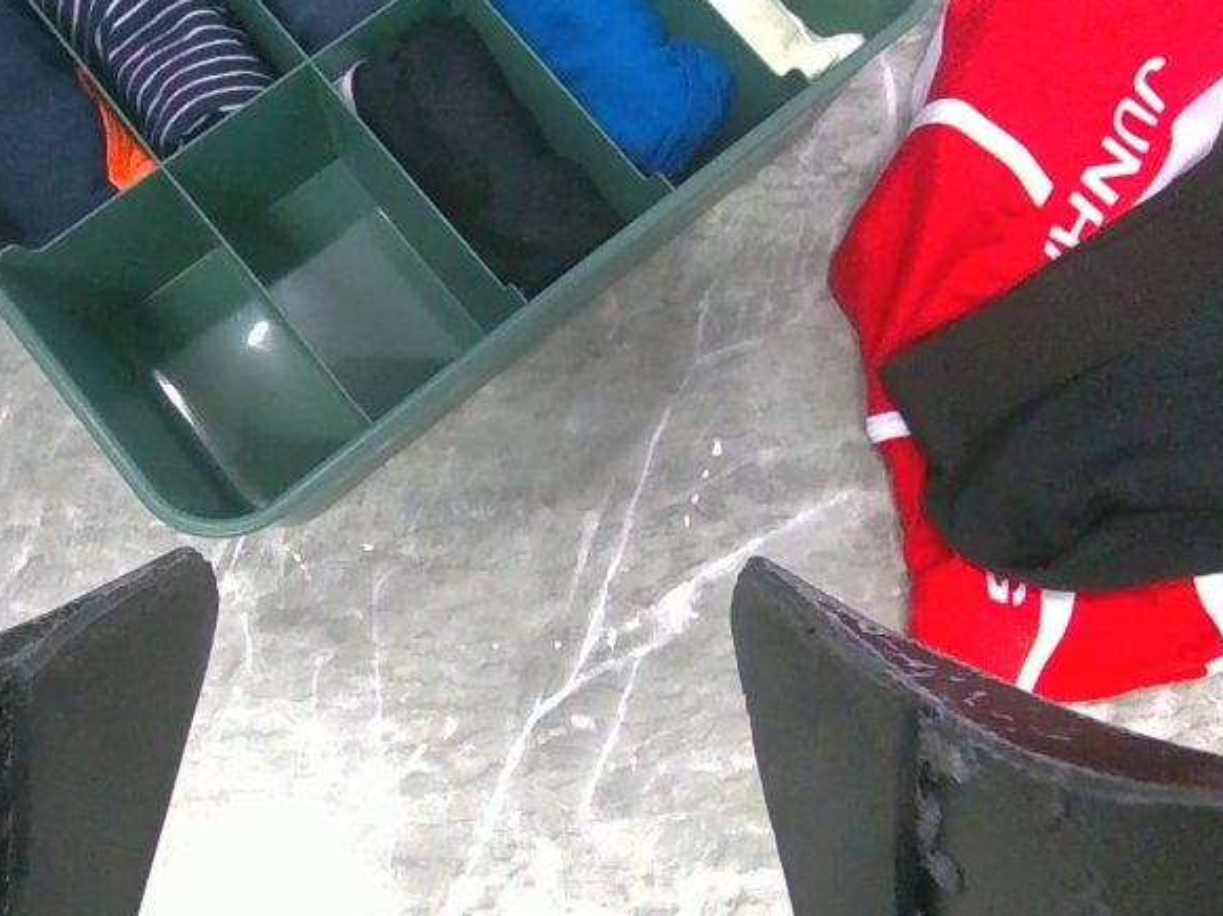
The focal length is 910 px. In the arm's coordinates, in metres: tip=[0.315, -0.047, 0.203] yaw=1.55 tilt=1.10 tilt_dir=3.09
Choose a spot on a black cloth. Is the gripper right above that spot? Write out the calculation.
Black cloth: at (1154, 402)
Going straight down, the gripper lands at: (461, 617)
Offset right in the picture ~ 0.243 m
Offset up in the picture ~ 0.077 m
Picture right, in the arm's axes = (cos(yaw), sin(yaw)) = (cos(1.55), sin(1.55)) = (0.021, 1.000)
Picture up, in the arm's axes = (-sin(yaw), cos(yaw)) = (-1.000, 0.021)
Move = offset right * picture right + offset up * picture up = 0.243 * (0.021, 1.000) + 0.077 * (-1.000, 0.021) = (-0.072, 0.245) m
Target = tip + move = (0.315, -0.047) + (-0.072, 0.245) = (0.243, 0.198) m
Distance to move = sqrt((-0.072)**2 + 0.245**2) = 0.255 m
Lined up (within 0.02 m)? 0.255 >= 0.02, so no
